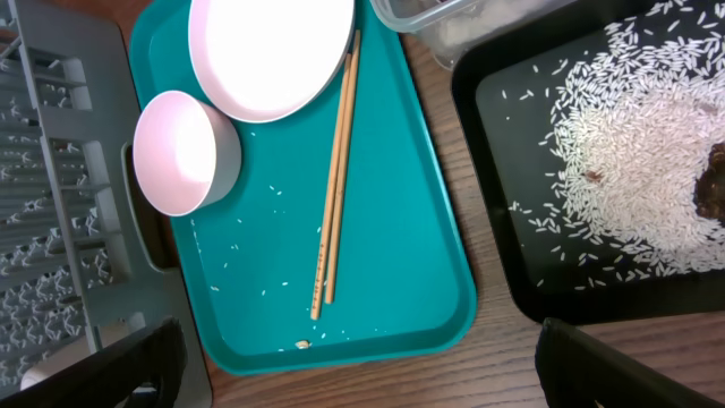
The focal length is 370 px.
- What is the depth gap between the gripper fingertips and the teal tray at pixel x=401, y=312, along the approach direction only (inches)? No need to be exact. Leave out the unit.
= 7
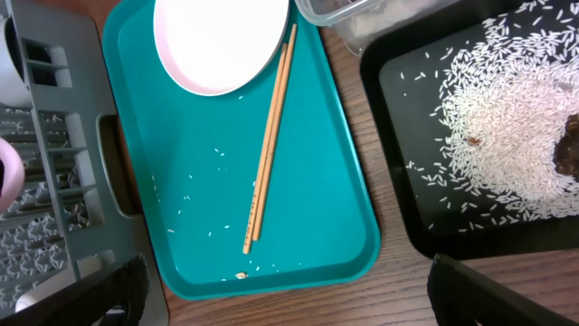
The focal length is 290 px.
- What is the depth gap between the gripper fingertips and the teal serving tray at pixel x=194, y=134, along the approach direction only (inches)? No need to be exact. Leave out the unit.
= 11
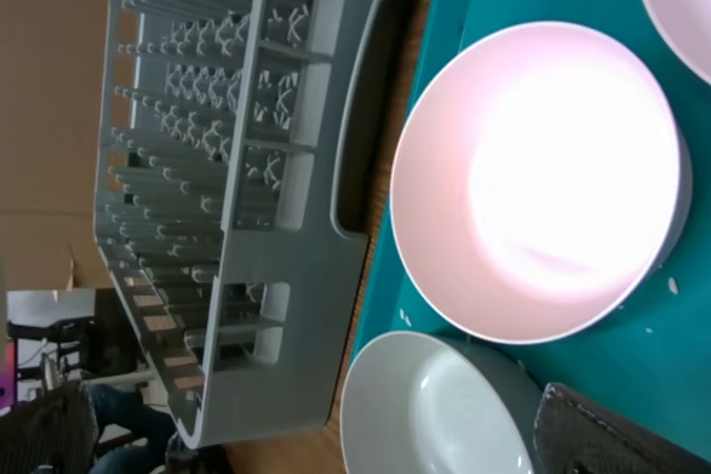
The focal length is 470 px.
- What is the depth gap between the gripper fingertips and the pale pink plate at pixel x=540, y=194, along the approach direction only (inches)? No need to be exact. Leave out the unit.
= 5
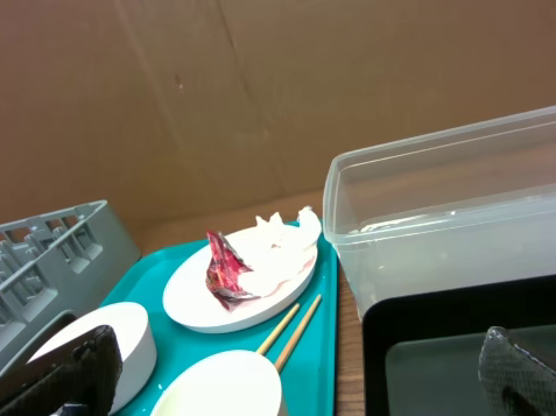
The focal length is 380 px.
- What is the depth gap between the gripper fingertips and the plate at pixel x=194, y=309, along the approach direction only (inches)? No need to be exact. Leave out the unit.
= 10
